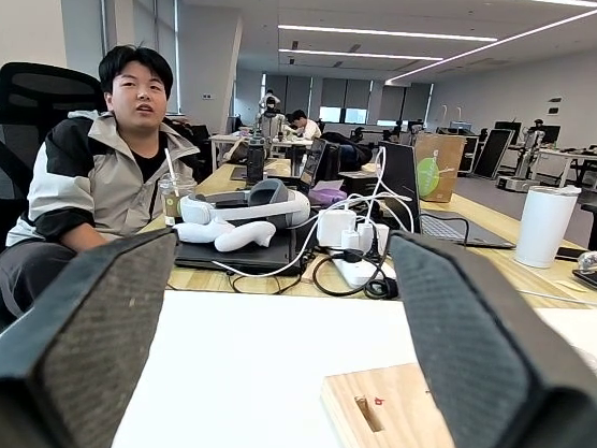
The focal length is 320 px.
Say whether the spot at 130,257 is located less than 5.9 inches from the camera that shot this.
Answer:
Yep
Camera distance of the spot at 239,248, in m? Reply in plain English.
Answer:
Seen from the camera, the spot at 239,248 lies at a depth of 0.690 meters.
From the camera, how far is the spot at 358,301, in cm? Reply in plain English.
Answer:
Relative to the camera, the spot at 358,301 sits at a depth of 55.8 centimeters.
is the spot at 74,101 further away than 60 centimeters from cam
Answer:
Yep
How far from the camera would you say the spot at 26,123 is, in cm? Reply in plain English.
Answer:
The range from the camera to the spot at 26,123 is 98.2 centimeters.
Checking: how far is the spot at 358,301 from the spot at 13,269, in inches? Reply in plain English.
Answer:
Straight-line distance, the spot at 358,301 to the spot at 13,269: 31.3 inches.
